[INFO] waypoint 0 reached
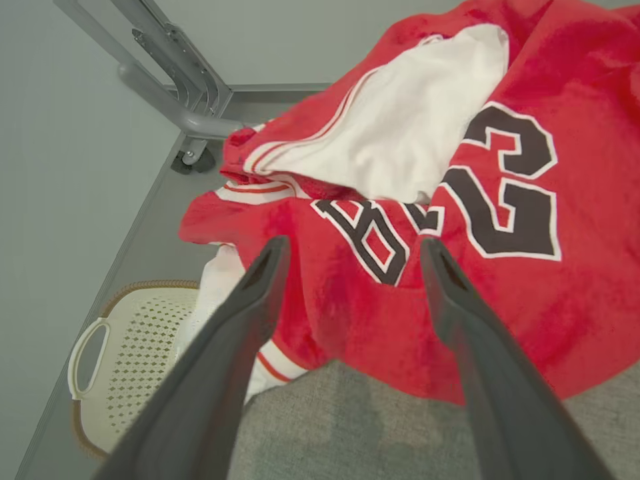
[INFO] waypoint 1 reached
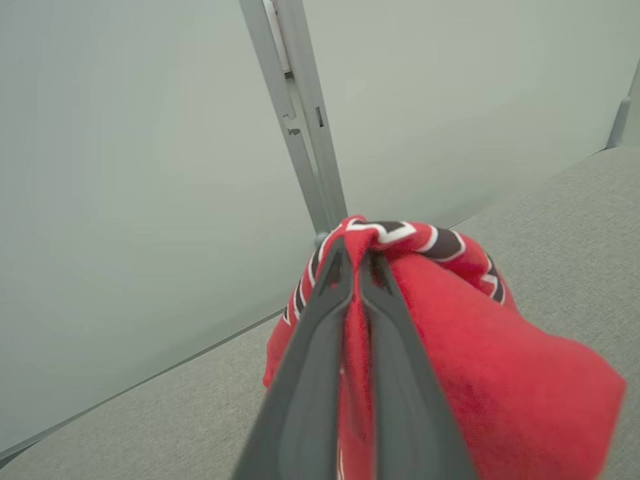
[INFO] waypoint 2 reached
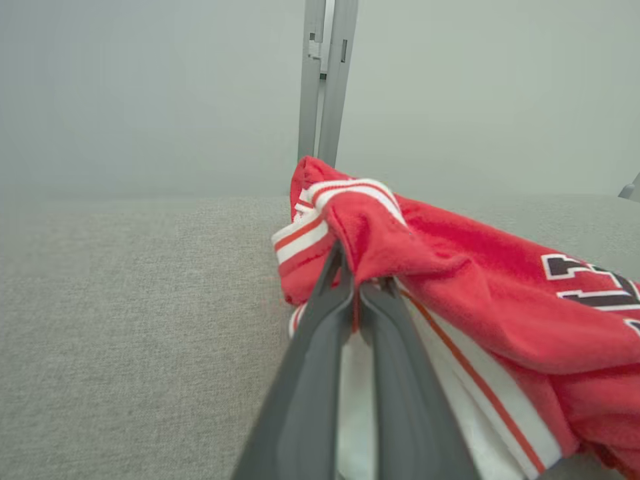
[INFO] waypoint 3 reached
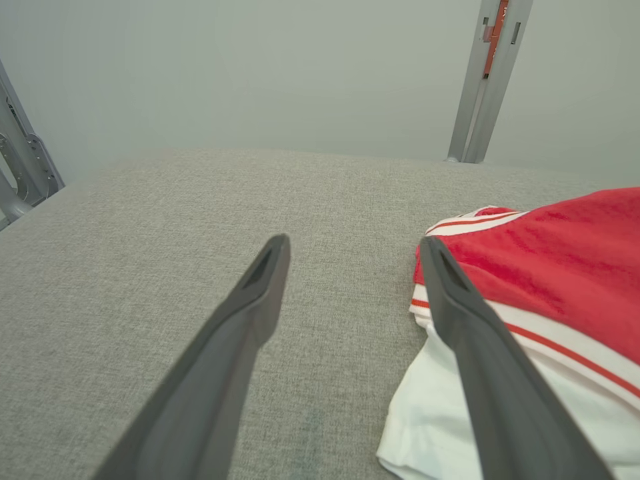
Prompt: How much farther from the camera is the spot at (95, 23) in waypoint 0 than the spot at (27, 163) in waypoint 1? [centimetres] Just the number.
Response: 9.0

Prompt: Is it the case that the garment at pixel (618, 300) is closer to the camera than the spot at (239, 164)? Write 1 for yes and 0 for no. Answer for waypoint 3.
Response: 1

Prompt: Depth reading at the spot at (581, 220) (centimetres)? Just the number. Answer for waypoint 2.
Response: 38.7

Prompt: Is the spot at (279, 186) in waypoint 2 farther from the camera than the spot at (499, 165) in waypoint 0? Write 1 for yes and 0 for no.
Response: 1

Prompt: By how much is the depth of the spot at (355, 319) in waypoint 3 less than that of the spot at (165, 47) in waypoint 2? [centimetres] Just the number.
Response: 29.4

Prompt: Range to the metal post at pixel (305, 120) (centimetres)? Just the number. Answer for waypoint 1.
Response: 53.9

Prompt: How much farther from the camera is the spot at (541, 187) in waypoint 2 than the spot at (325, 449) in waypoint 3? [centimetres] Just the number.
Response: 66.8

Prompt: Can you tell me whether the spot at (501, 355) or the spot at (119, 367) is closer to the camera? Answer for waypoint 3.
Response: spot at (501, 355)

